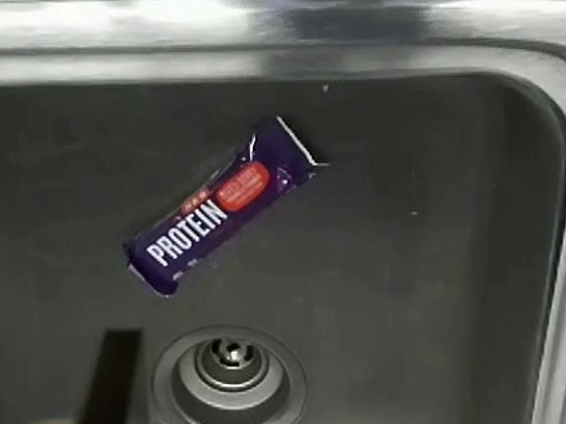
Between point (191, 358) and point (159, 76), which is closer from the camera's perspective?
point (159, 76)

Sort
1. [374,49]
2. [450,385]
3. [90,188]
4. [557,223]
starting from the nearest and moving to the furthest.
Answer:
[374,49] → [557,223] → [90,188] → [450,385]

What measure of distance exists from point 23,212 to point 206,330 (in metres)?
0.151

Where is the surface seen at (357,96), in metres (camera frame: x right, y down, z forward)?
(0.044, -0.069, 0.574)

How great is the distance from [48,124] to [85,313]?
0.143 m

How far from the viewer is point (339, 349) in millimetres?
665

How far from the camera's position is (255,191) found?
58.8 centimetres

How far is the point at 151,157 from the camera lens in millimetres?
592

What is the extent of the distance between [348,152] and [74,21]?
0.742 feet

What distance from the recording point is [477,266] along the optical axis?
61.2cm

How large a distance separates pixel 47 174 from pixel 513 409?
32.1 cm

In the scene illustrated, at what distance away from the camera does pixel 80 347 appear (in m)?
0.661

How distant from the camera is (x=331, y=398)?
686 millimetres

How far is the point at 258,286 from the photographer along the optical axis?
640 mm

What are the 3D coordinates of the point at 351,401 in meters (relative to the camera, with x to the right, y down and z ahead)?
(0.049, 0.139, 0.687)

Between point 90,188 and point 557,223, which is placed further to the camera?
point 90,188

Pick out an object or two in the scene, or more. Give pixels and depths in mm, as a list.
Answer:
- dark purple protein bar [227, 206]: 592 mm

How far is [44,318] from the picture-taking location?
64.8cm
